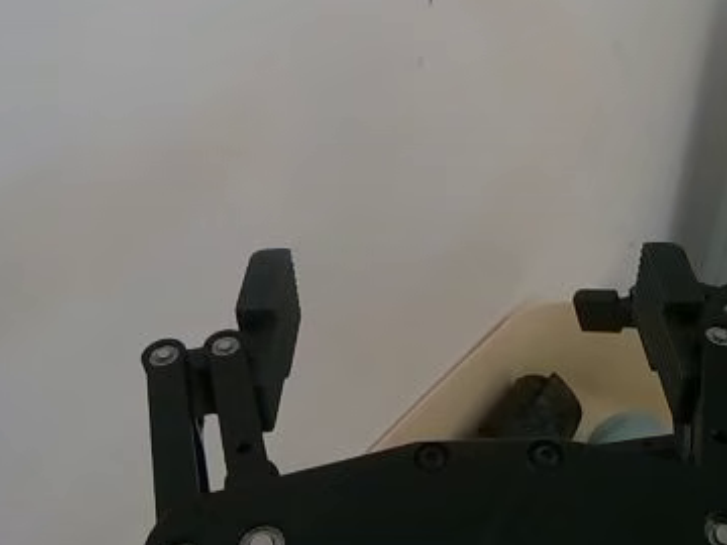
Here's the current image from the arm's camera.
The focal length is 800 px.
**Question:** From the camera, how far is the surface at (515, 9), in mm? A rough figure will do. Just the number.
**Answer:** 399

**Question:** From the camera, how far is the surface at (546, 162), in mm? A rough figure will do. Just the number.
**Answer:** 501

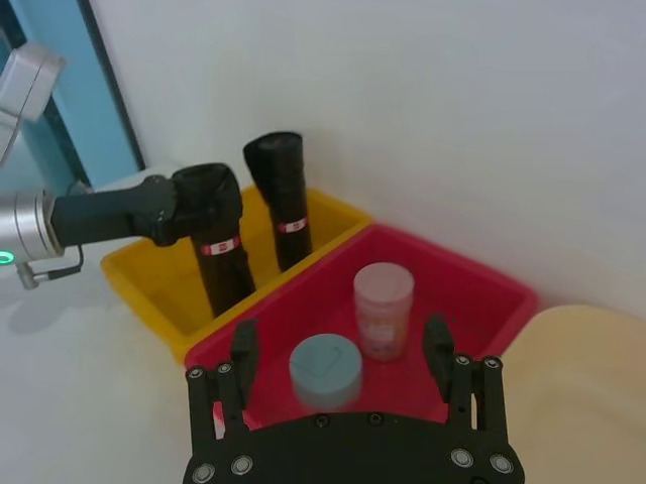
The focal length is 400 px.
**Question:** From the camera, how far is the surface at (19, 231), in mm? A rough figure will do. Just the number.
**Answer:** 295

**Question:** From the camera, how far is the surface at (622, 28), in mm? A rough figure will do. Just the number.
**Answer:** 225

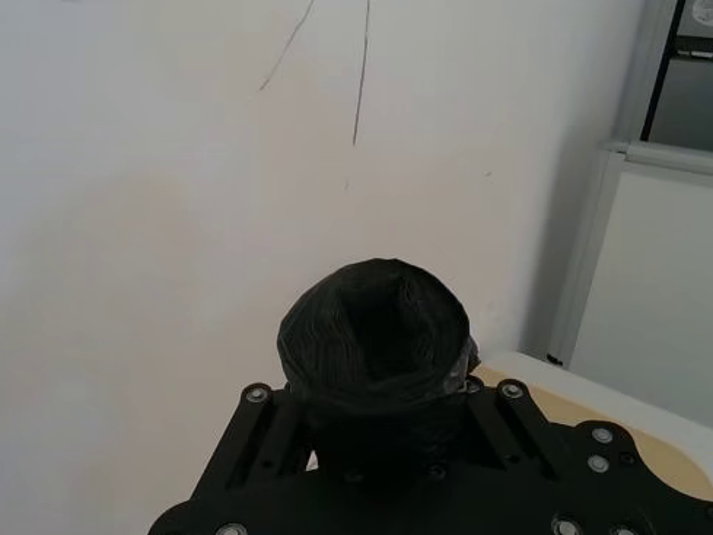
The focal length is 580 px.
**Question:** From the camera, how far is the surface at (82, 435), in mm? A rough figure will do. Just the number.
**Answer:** 239

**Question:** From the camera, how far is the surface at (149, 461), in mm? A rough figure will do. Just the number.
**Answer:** 278

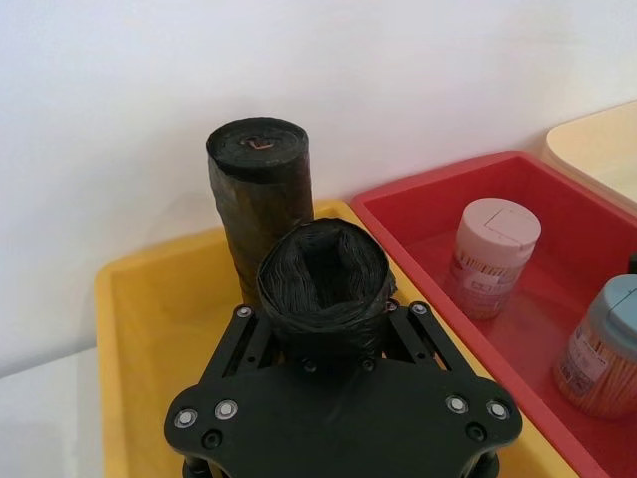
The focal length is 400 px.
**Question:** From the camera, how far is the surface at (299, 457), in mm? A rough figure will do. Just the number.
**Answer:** 94

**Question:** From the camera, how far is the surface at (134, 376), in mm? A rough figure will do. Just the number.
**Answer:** 234

